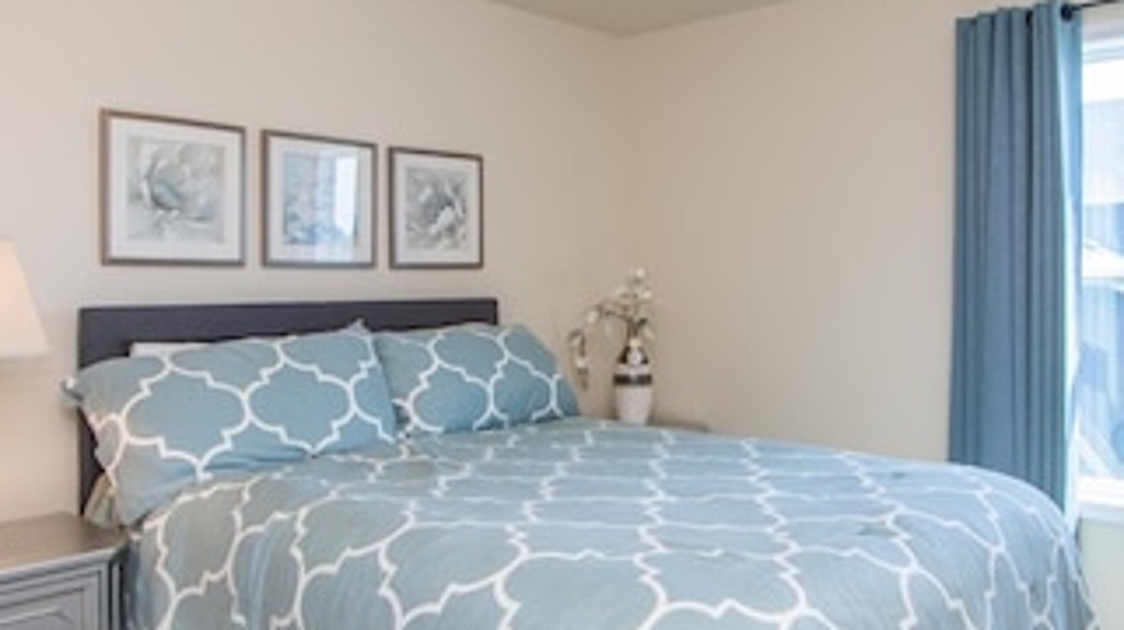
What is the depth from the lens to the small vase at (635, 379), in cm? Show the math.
Edges: (633, 334), (632, 424)
Actual size across the line of sight: about 36.3 cm
Size in pixels = sqrt((633 - 632)^2 + (424 - 334)^2) = 90 px
Focal length: about 1020 px
Distance from the camera = focal length * actual size / size in pixels = 1020 * 36.3 / 90 = 411.4 cm
